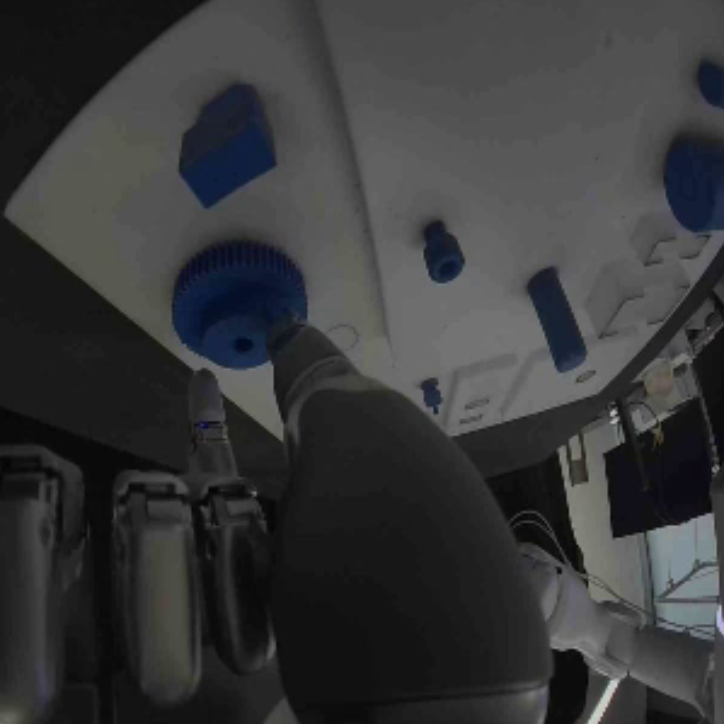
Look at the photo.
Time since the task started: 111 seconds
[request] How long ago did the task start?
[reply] The task started 111 seconds ago.
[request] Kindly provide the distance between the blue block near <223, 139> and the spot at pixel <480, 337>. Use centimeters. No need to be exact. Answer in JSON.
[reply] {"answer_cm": 19}
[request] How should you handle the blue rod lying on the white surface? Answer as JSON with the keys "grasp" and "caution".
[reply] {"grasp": "pinch it across its narrow sides near the middle", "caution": "grip it firmly enough that it does not roll or slip"}
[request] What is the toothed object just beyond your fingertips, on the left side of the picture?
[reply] A blue gear
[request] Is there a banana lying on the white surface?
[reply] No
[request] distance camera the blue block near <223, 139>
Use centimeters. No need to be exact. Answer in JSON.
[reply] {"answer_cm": 7}
